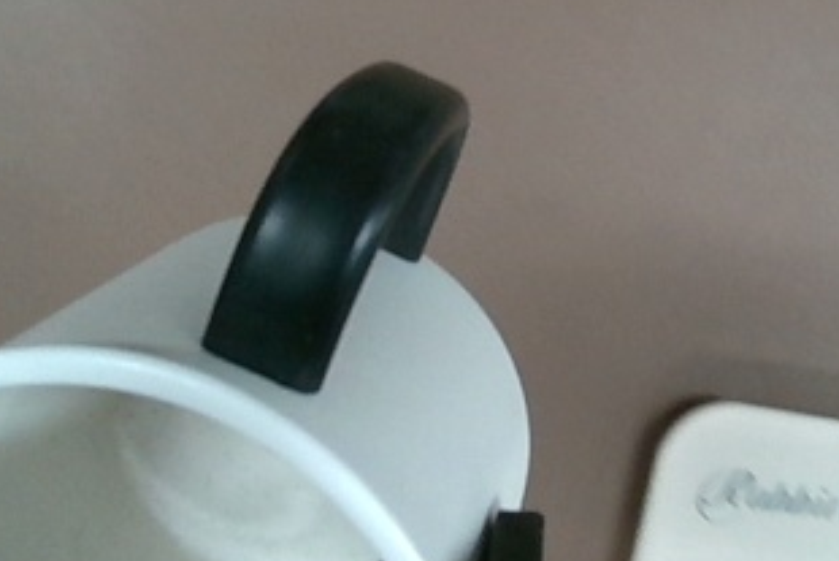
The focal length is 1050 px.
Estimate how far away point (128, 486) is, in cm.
20.0
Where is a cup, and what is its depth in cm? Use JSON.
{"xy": [155, 470], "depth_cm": 20.5}
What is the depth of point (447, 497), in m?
0.137
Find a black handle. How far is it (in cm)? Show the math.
Location: (358, 180)
Edge pixels: (265, 375), (416, 72)
Size in the image = √((416 - 265)² + (375 - 72)²) = 339 px
True size ≈ 4.5 cm
Depth = focal length · true size / size in the image = 1050 · 4.5 / 339 = 13.9 cm
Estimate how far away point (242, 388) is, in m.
0.122
